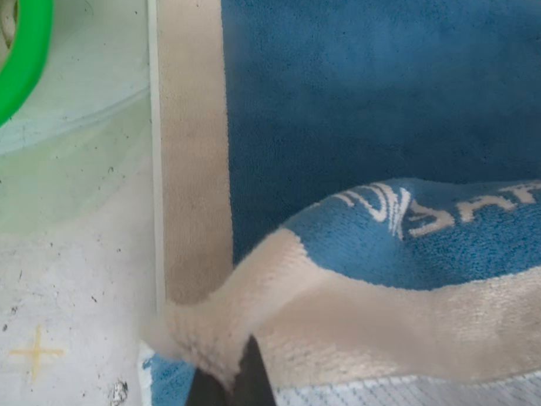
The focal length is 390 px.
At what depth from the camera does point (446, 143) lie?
310 millimetres

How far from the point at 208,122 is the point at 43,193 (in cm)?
12.0

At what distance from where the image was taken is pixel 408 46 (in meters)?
0.30

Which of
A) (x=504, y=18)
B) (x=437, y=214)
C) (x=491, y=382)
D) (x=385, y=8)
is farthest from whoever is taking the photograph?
(x=504, y=18)

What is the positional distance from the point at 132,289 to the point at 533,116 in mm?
326

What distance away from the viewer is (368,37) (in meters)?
0.29

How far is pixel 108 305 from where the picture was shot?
268 mm

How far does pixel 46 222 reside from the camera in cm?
25.6

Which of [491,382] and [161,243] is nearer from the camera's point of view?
[491,382]

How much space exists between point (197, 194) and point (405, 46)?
19.0cm

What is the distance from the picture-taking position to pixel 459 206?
19.4 cm

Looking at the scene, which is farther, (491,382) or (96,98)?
(96,98)

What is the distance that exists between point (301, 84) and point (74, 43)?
164 mm

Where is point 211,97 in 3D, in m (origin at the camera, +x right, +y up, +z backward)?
(-0.043, 0.071, -0.274)

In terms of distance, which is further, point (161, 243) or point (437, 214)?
point (161, 243)

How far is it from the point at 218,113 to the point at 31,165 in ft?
0.43

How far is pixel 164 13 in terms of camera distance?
0.26m

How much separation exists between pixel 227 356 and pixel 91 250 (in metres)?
0.21

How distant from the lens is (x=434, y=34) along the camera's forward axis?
0.31 meters

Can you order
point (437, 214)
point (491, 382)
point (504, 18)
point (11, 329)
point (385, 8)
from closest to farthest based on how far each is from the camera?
point (491, 382) → point (437, 214) → point (11, 329) → point (385, 8) → point (504, 18)

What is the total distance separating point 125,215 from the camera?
10.50 inches

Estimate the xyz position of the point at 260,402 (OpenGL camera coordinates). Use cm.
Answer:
(-0.3, -3.3, -7.9)

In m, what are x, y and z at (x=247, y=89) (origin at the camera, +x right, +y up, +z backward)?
(-0.018, 0.078, -0.279)
